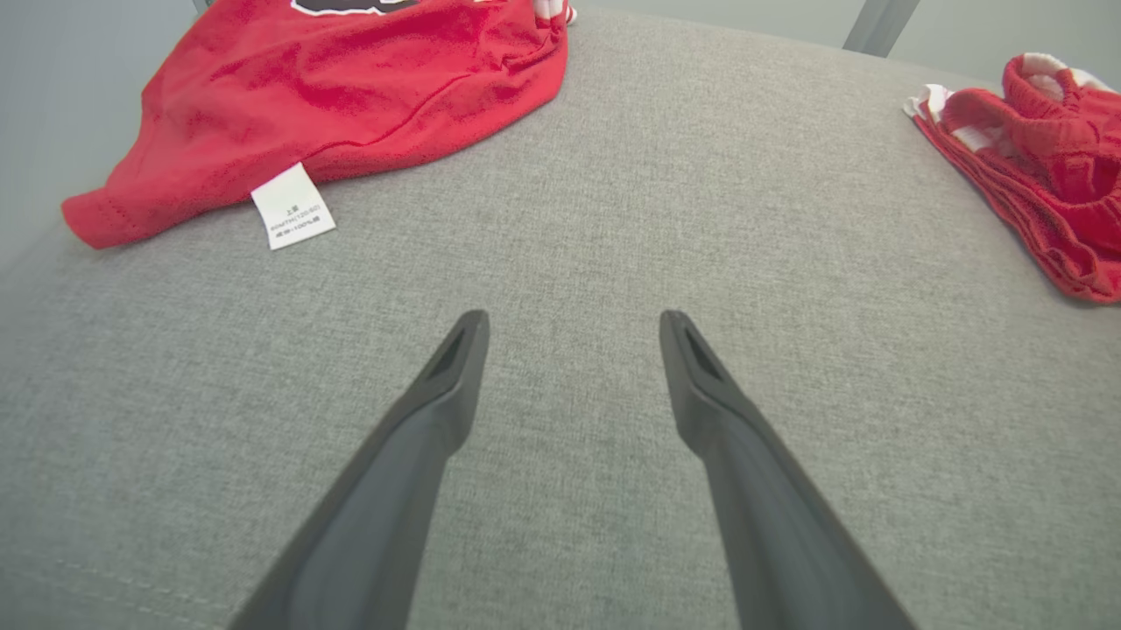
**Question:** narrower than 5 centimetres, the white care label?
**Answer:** Yep.

